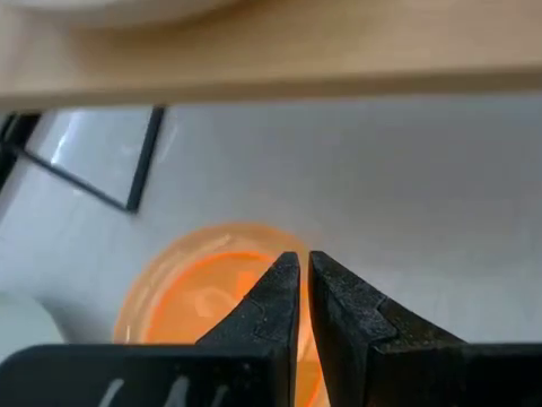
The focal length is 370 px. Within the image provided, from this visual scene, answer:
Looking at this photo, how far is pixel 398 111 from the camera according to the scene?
0.887 feet

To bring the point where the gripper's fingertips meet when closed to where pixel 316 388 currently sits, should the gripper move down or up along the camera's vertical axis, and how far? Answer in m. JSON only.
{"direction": "down", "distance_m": 0.090}

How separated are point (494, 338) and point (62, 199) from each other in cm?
34.1

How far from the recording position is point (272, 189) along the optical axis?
0.897 ft

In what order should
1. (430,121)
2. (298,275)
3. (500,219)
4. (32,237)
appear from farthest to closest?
(32,237)
(430,121)
(500,219)
(298,275)

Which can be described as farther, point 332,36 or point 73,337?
point 73,337

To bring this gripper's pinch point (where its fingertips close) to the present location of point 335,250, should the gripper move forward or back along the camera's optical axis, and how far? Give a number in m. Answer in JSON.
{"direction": "forward", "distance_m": 0.136}

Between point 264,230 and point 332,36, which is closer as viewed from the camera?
point 332,36

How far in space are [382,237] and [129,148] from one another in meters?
0.224

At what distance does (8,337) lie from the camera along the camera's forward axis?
27.9cm

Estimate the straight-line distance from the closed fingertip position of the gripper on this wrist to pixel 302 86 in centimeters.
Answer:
6.1

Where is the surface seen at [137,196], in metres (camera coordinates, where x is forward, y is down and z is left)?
(0.299, -0.006, 0.110)

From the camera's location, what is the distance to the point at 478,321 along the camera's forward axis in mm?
210

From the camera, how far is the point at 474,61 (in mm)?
106

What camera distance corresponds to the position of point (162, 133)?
0.318 meters

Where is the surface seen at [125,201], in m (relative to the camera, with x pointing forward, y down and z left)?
(0.302, -0.001, 0.120)

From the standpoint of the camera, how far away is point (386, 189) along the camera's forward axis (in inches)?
9.90

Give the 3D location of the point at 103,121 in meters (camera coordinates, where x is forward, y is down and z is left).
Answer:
(0.339, -0.076, 0.156)

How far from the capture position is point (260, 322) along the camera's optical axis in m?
0.064

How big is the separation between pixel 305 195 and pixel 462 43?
0.164 m

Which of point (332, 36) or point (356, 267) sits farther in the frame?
point (356, 267)

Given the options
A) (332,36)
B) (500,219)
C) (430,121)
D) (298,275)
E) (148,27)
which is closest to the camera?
(298,275)

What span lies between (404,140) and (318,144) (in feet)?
0.201

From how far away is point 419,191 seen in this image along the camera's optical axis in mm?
245

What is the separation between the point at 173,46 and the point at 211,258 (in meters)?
0.160

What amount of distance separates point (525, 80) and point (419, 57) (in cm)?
3.1

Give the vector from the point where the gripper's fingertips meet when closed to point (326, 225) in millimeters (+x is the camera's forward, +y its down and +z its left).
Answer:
(144, -5, -29)
